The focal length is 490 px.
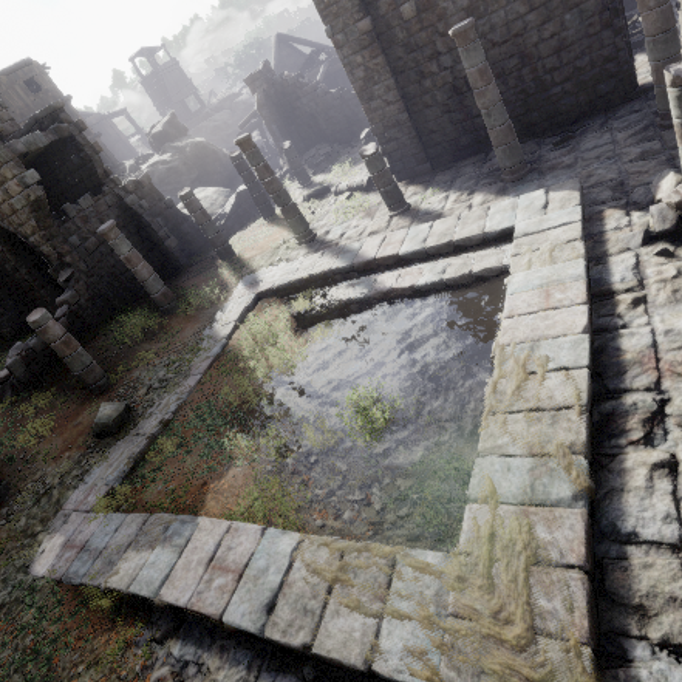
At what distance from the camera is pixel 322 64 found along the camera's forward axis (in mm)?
30411

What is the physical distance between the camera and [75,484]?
10.8 meters

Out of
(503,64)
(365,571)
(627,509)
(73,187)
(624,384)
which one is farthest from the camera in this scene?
(73,187)

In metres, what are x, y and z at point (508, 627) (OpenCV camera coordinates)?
(1.49, 2.54, 4.77)

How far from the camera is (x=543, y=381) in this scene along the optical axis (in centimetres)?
669

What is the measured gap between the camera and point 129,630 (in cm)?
701

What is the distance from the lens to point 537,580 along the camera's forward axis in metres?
4.94

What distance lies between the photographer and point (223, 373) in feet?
39.2

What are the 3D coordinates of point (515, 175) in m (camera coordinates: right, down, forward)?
(4.43, -4.26, 12.48)

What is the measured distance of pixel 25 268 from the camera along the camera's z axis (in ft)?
56.2

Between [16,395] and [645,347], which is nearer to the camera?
[645,347]

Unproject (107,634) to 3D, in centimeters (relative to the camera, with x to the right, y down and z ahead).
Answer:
(-335, 416, 733)

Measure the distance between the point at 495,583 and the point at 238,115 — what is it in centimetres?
4979

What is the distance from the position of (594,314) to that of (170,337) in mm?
11253

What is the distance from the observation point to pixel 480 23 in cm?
1303

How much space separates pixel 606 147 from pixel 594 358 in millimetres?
7178

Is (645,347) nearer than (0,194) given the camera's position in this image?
Yes

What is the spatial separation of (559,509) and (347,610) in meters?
2.48

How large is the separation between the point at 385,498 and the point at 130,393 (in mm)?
8219

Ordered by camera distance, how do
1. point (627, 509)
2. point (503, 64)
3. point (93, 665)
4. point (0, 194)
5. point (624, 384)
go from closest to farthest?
point (627, 509)
point (624, 384)
point (93, 665)
point (503, 64)
point (0, 194)

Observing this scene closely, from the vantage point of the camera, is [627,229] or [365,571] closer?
[365,571]

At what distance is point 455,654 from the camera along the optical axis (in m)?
4.84

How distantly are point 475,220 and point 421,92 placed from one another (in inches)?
238
